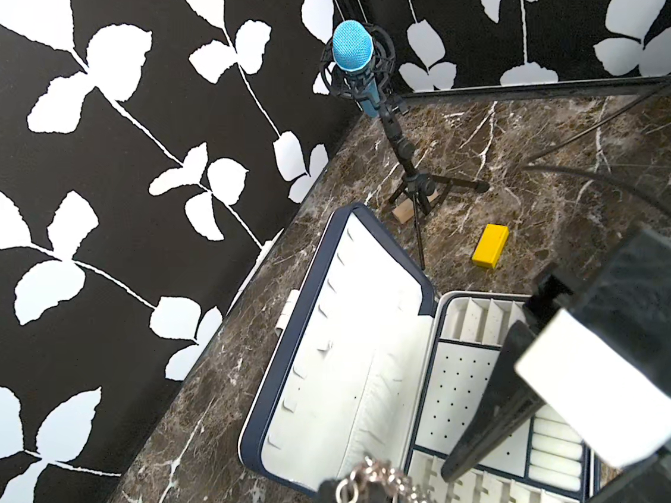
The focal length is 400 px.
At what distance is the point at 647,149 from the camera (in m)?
0.528

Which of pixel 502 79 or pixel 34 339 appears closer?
pixel 34 339

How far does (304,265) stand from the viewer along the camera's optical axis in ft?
2.348

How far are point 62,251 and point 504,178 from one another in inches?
25.22

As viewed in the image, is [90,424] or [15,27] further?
[90,424]

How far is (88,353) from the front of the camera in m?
0.597

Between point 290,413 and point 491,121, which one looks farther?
point 491,121

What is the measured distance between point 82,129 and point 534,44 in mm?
742

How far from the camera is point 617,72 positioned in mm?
681

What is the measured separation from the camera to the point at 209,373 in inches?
26.40

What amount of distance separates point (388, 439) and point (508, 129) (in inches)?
20.43

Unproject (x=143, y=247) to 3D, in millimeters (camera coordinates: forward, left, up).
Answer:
(635, 296, 4)

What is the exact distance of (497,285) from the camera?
20.35 inches

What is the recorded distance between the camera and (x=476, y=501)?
33.5cm

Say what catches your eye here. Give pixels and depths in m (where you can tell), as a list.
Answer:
- jewelry chain (407, 489)
- open jewelry box (344, 369): 0.374 m

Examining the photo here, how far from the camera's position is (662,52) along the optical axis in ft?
2.044

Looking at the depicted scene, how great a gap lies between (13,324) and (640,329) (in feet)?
2.141

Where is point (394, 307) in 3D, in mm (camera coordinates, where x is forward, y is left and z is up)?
(437, -65, -58)
